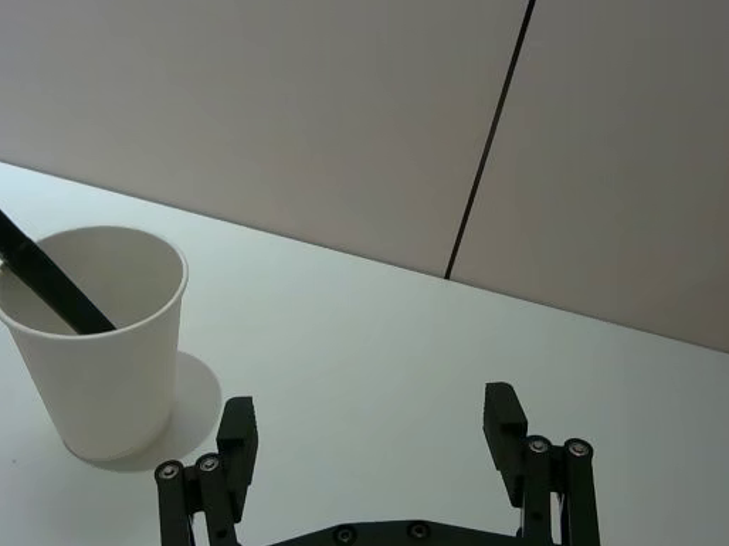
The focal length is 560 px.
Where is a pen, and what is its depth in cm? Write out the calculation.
Position in the image: (36, 264)
Endpoints: (22, 281), (47, 256)
Size in pixels = √((47 − 22)² + (281 − 256)²) = 35 px
Actual size ≈ 1.7 cm
Distance from the camera = focal length × actual size / size in pixels = 560 × 1.7 / 35 = 27.2 cm
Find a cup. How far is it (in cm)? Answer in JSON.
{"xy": [98, 372], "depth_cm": 26.0}
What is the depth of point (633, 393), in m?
0.43
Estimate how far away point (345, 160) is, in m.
0.47
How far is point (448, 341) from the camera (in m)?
0.45
